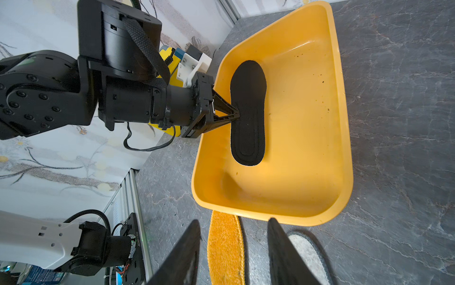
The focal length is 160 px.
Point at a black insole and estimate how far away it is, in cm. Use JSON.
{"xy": [248, 84], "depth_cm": 37.0}
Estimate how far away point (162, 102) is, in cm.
21.1
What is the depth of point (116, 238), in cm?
41.2
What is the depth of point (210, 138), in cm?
34.1
